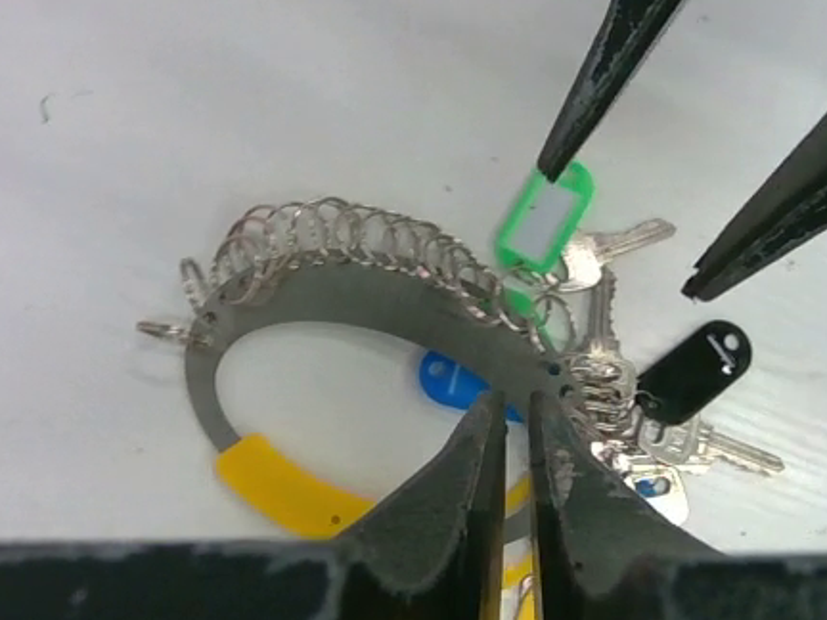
Input: Which direction, left or right, aligns the end effector with the silver key at x=588, y=251? Reply in plain English.
Output: In the photo, the silver key at x=588, y=251 is found to the right of the gripper.
Input: How far is the green-tagged key at x=546, y=213 displaced sideways from the gripper fingers? Reply in plain English.
Output: The off-center distance of the green-tagged key at x=546, y=213 from the gripper centerline is 10 millimeters to the right.
Input: How far in front of the end effector tip, along its axis, is the green-tagged key at x=546, y=213? Reply in plain English.
Output: Counting only the direction the gripper points, the green-tagged key at x=546, y=213 is ahead of the jaw tips by 114 millimeters.
